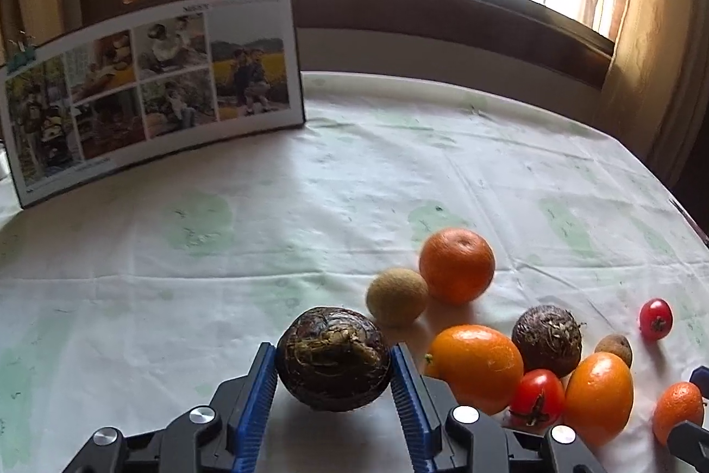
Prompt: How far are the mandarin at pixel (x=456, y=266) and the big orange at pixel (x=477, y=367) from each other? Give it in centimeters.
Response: 5.3cm

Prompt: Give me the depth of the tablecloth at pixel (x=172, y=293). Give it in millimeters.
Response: 158mm

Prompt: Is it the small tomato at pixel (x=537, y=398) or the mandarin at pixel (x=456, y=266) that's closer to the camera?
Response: the small tomato

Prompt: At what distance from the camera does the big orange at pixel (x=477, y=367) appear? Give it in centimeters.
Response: 10.9cm

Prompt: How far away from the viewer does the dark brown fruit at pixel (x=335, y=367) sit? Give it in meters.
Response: 0.104m

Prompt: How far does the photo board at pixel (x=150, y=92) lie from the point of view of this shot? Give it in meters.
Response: 0.224m

